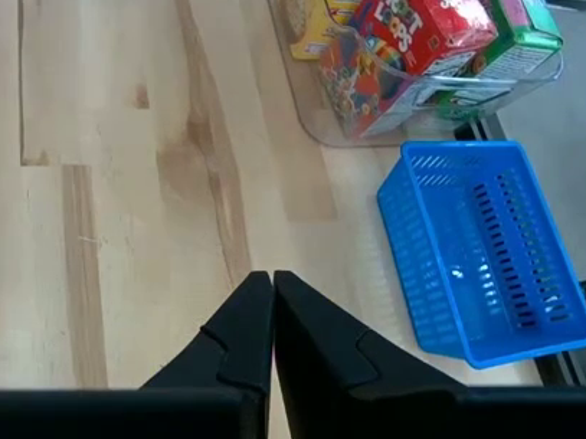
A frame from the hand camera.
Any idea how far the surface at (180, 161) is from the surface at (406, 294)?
Around 19.0 centimetres, point to point.
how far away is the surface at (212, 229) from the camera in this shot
31.9 centimetres, roughly.
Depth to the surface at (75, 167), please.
Roughly 29.5 centimetres.
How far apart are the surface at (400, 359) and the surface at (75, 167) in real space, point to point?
I'd say 28.2 centimetres.
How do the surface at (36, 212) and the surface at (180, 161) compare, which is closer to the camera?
That's the surface at (36, 212).
